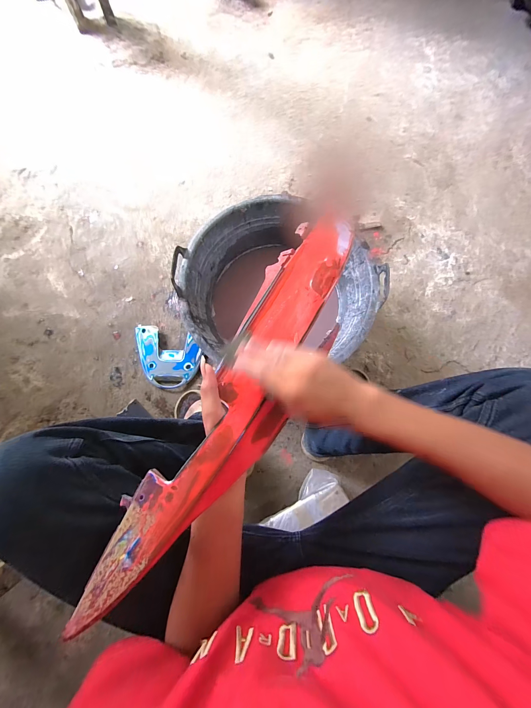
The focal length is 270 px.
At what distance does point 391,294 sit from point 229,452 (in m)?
0.738

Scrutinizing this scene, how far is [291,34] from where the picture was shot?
112.5 centimetres

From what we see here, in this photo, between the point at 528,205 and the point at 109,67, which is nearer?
the point at 528,205

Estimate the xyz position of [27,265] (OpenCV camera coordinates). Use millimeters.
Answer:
(-748, -278, 845)

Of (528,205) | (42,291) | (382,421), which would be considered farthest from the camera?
(528,205)

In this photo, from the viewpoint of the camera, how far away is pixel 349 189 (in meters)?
0.970

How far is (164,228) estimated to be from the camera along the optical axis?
89.1cm

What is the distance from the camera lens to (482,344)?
2.610 feet

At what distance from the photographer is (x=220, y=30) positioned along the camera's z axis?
3.774 ft

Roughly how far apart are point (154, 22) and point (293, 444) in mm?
1796

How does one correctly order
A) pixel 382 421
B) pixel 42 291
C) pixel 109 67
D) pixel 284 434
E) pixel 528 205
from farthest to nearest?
pixel 109 67, pixel 528 205, pixel 42 291, pixel 284 434, pixel 382 421

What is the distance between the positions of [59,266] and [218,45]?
3.739 feet

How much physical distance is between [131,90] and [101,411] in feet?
3.920

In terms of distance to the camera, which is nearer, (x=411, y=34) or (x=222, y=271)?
(x=222, y=271)

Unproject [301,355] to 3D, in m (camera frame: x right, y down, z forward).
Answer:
(0.045, 0.002, 0.331)

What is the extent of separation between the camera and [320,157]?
97.6cm

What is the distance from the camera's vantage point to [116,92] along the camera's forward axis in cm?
102.0

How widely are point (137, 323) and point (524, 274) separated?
1.206m

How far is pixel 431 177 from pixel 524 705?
1.242 metres

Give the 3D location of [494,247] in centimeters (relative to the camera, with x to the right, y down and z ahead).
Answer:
(74.7, -34.9, 87.9)

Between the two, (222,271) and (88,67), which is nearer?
(222,271)

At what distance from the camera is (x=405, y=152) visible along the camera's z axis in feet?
3.216

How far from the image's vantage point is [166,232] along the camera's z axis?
888 mm
